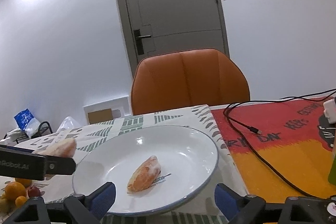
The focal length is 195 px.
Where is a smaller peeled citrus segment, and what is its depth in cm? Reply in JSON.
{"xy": [144, 174], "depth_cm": 25.8}
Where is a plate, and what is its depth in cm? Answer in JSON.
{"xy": [184, 147], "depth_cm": 30.6}
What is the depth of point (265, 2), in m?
0.751
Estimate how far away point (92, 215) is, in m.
0.072
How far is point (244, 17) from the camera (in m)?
1.058
